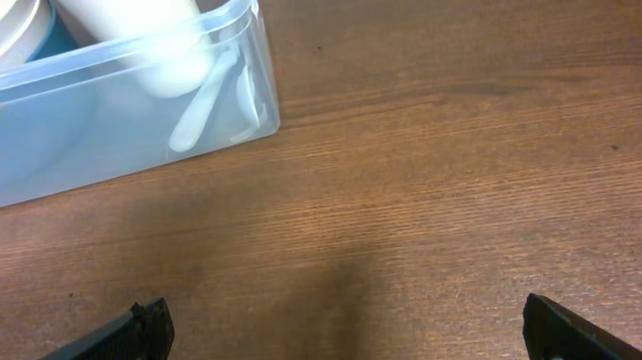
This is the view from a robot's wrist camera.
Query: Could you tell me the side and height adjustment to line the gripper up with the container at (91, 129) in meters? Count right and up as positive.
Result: -0.144, +0.021
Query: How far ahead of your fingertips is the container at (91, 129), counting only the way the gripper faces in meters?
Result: 0.122
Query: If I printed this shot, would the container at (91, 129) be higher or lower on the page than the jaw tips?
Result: higher
